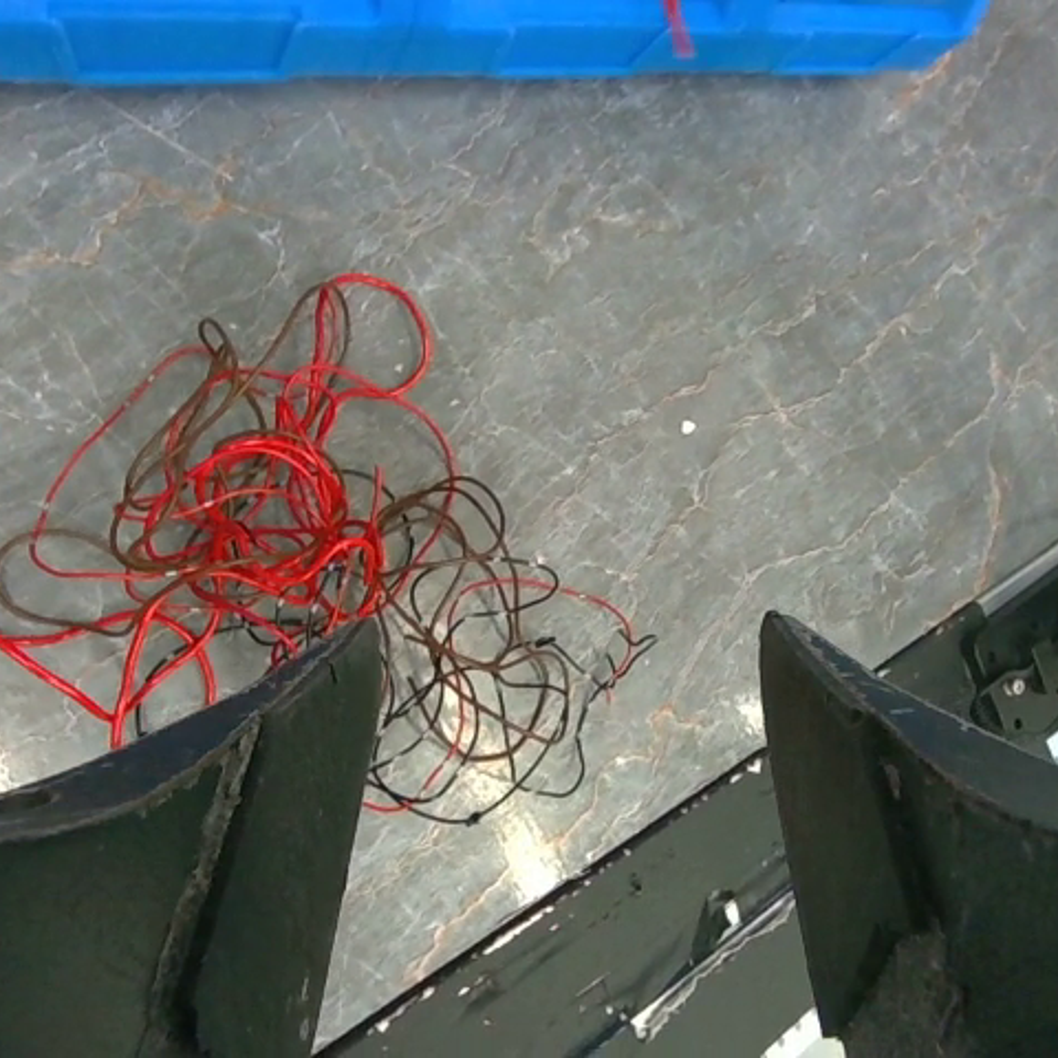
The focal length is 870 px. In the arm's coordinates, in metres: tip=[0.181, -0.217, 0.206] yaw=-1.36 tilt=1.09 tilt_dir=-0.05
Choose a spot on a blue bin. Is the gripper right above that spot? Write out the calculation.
Blue bin: at (73, 42)
Going straight down, the gripper lands at: (345, 662)
Gap right in the picture: about -0.099 m
Gap up in the picture: about 0.190 m
Picture right, in the arm's axes = (cos(yaw), sin(yaw)) = (cos(-1.36), sin(-1.36)) = (0.209, -0.978)
Picture up, in the arm's axes = (-sin(yaw), cos(yaw)) = (0.978, 0.209)
Move = gap right * picture right + gap up * picture up = -0.099 * (0.209, -0.978) + 0.190 * (0.978, 0.209) = (0.165, 0.137) m
Target = tip + move = (0.181, -0.217) + (0.165, 0.137) = (0.346, -0.080) m
Distance to move = sqrt(0.165^2 + 0.137^2) = 0.214 m
Lined up (within 0.02 m)? 0.214 >= 0.02, so no
